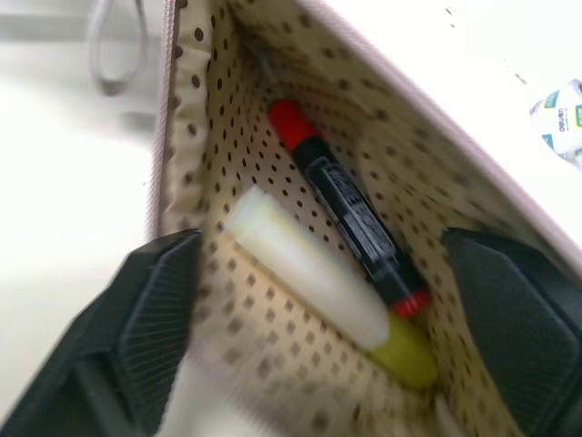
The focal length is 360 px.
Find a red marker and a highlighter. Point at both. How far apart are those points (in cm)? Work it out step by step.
Red marker: at (351, 213), depth ≈ 13.9 cm
Highlighter: at (305, 273), depth ≈ 13.0 cm
Gap across the image ≈ 2.8 cm
Depth gap = 13.9 − 13.0 = 0.9 cm
Distance = √(gap across the image² + depth gap²) = √(2.8² + 0.9²) = 2.9 cm
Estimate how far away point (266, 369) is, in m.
0.103
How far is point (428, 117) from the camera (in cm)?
6.8
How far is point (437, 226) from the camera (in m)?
0.111
